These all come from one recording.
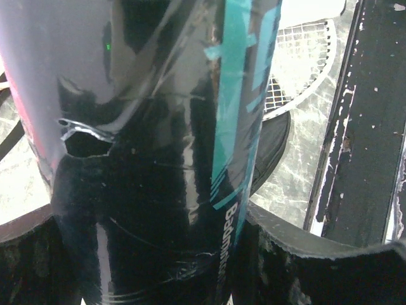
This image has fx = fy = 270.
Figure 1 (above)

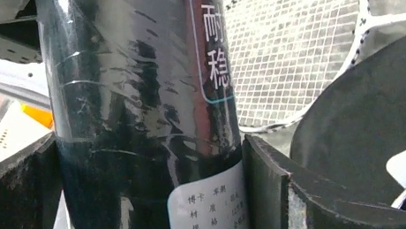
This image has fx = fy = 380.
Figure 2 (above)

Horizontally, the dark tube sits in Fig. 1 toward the left.
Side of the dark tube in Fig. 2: left.
